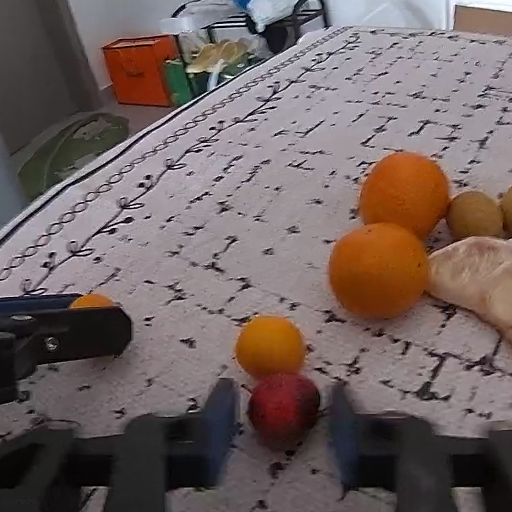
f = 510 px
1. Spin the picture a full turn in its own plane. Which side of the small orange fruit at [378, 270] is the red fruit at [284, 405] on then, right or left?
left
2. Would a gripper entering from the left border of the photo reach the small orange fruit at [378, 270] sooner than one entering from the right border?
no
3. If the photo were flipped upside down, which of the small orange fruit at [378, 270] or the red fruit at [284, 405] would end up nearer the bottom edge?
the small orange fruit
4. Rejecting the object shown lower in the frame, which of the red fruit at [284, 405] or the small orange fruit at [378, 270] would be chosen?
the small orange fruit
